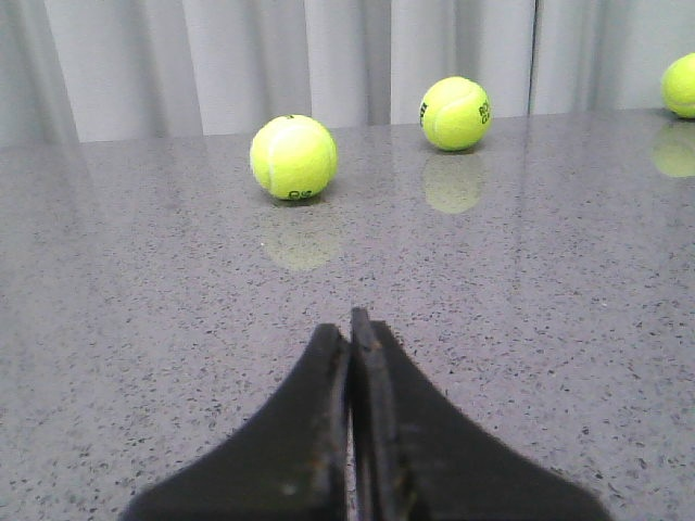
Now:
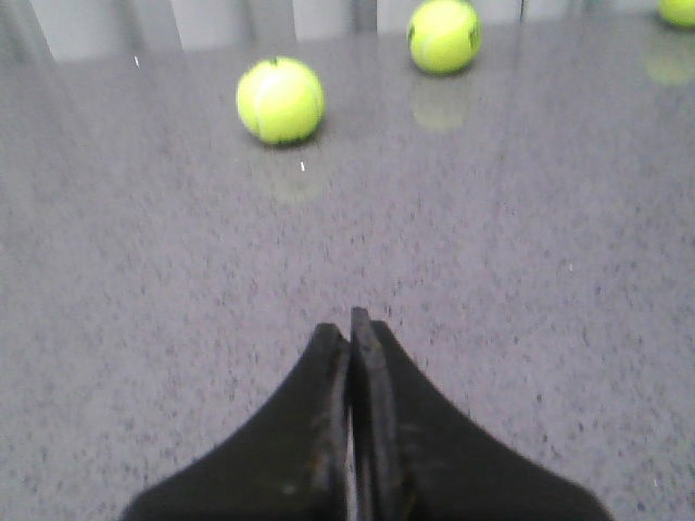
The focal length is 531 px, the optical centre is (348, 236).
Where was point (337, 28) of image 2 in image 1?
[352, 120]
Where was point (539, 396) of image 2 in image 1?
[585, 429]
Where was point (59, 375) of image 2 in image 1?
[18, 398]
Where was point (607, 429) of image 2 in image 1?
[672, 463]
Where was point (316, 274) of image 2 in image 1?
[321, 308]
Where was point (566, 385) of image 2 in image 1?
[615, 418]
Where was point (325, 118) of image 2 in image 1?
[336, 183]
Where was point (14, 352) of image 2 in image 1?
out of view
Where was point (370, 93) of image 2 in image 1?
[383, 166]
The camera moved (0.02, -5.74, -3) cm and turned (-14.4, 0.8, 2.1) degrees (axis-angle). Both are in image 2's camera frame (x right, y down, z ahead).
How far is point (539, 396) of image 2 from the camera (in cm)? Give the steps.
Same point in image 1: (585, 429)
Lens distortion: small
Without the rotation = (585, 429) rotated by (14.4, -0.8, -2.1) degrees = (568, 279)
Parallax in y = 279 - 396 = -117 px
Pixels from centre = 279 - 236 = 43 px
Depth = (focal length · move down - pixels from centre · move ahead) / parallax = (531 · (-5.74) - 43 · (-3)) / (-117) = (-3047.94 - (-129)) / (-117) = -2918.94 / (-117) = 24.9 cm
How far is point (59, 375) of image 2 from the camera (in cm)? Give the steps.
Same point in image 1: (18, 398)
Lens distortion: small
Without the rotation = (18, 398) rotated by (14.4, -0.8, -2.1) degrees = (27, 272)
Parallax in y = 272 - 375 = -103 px
Pixels from centre = 272 - 236 = 36 px
Depth = (focal length · move down - pixels from centre · move ahead) / parallax = (531 · (-5.74) - 36 · (-3)) / (-103) = (-3047.94 - (-108)) / (-103) = -2939.94 / (-103) = 28.5 cm
